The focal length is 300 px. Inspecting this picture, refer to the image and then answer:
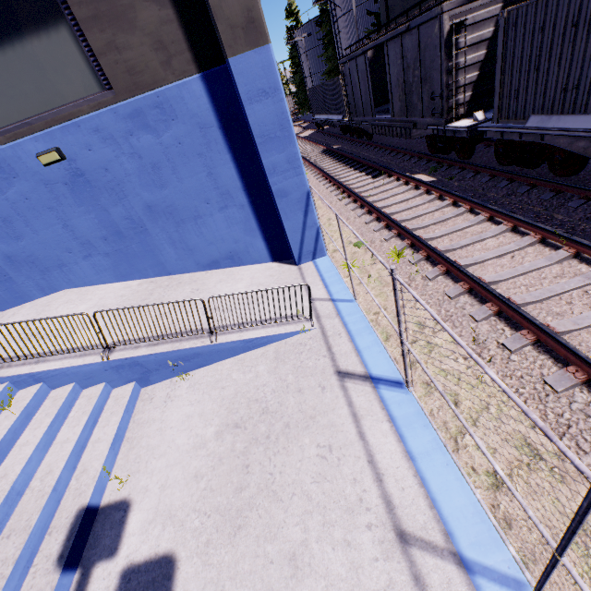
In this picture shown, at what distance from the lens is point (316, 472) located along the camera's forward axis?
12.8 ft

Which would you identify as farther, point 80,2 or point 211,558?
point 80,2

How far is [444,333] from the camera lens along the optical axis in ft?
17.1

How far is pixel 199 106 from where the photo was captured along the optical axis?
6.83 meters

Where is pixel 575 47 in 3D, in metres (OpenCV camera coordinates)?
(6.08, -5.38, 6.41)

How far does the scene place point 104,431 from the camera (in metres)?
5.30

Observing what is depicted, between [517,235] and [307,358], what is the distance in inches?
219

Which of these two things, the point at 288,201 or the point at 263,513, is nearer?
the point at 263,513

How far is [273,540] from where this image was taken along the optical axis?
11.3ft

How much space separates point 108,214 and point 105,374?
4204 millimetres

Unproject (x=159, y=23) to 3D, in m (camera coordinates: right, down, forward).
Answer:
(-2.77, -5.53, 6.01)

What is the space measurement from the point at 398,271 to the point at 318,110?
92.5 feet

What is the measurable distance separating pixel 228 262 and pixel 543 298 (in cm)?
742

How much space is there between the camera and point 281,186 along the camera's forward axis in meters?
7.55

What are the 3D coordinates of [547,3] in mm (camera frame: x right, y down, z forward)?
(5658, -6572, 6645)

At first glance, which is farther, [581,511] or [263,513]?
[263,513]

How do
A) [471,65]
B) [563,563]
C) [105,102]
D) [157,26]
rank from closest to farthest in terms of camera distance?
[563,563] → [157,26] → [105,102] → [471,65]

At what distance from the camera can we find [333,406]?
462 centimetres

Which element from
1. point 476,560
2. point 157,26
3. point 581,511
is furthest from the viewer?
point 157,26

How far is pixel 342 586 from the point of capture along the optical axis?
2.96 m

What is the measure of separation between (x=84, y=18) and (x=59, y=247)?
5.15 metres

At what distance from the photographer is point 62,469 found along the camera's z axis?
4.58m

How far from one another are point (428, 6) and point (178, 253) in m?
13.0
